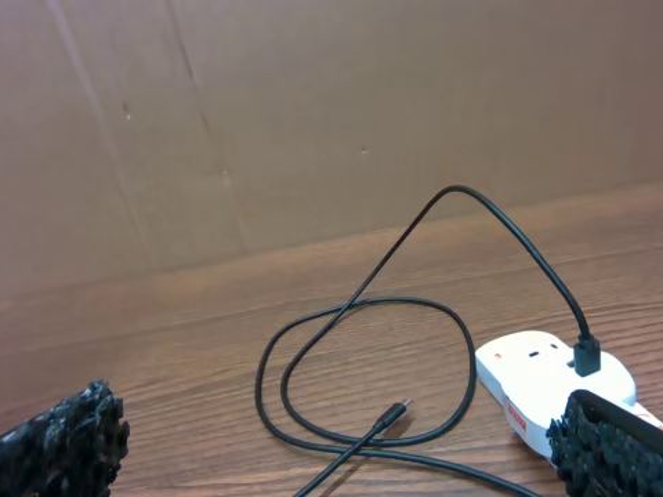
Which lies at the greater depth: point 195,133 or the socket located at 537,376?
The farther one is point 195,133.
Camera distance of point 608,417 (cm)?
Looks like 7.8 centimetres.
Taking point 560,395 as the closer one, how much farther is point 29,341 (cm)?
by 32.3 centimetres
Checking: how far is point 491,58 from my camera right now (cm)?
53.1 centimetres.
